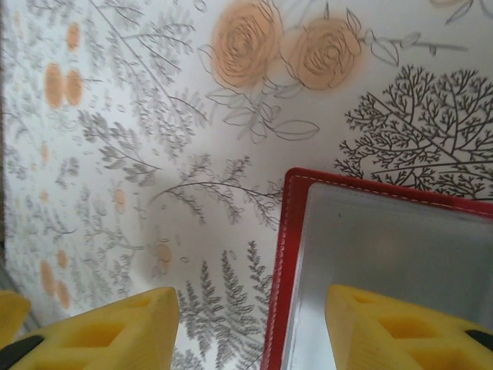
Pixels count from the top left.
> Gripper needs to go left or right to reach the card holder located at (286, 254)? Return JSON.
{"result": "right"}
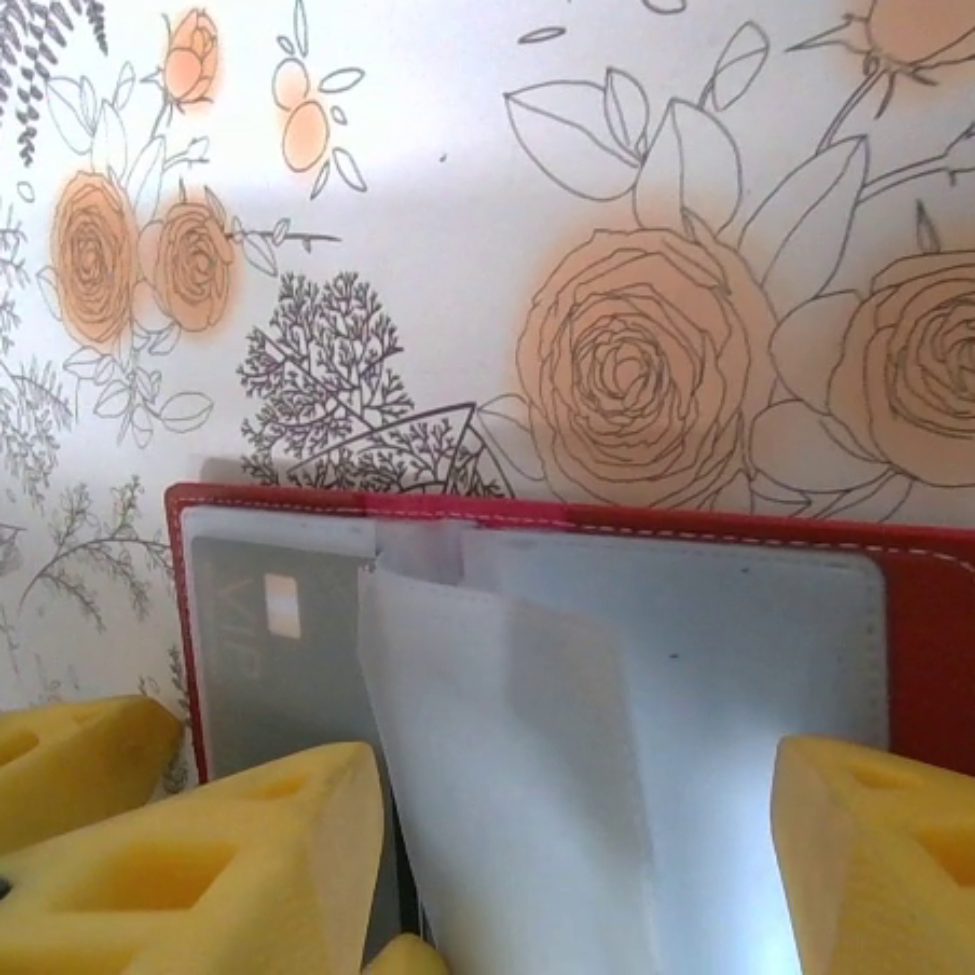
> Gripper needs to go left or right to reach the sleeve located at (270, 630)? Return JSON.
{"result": "left"}
